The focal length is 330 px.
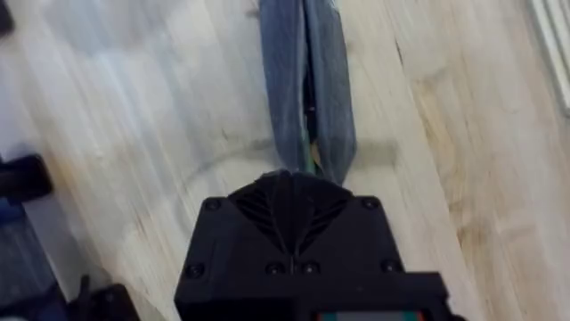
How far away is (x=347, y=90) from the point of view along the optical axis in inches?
11.83

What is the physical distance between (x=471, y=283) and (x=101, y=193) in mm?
439

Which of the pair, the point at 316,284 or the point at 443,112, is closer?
the point at 316,284

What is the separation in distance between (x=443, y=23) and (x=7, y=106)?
47.8 cm

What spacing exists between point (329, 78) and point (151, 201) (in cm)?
24.0

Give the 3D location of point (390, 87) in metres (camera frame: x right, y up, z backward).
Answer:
(0.112, 0.075, -0.358)

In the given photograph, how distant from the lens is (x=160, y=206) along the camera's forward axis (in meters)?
0.365

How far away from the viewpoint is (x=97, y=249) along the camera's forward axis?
368 millimetres

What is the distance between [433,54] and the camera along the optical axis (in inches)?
14.01

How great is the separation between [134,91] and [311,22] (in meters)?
0.210

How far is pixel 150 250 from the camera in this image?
1.214 feet

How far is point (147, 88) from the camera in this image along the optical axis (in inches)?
13.84

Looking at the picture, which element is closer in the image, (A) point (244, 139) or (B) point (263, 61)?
(B) point (263, 61)

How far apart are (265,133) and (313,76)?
0.114 meters

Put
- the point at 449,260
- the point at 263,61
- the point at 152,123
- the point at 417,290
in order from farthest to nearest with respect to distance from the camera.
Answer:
the point at 449,260, the point at 152,123, the point at 263,61, the point at 417,290

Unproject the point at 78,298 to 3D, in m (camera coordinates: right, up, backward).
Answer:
(-0.232, -0.157, -0.359)

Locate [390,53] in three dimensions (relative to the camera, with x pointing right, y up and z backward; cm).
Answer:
(11.1, 11.2, -35.5)

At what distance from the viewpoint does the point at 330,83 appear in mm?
269

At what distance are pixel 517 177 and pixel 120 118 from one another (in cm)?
45.0

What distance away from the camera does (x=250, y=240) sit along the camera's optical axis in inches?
5.15

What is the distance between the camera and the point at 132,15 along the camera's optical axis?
1.129 ft

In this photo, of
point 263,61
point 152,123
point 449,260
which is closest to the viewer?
point 263,61

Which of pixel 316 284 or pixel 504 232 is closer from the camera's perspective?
pixel 316 284
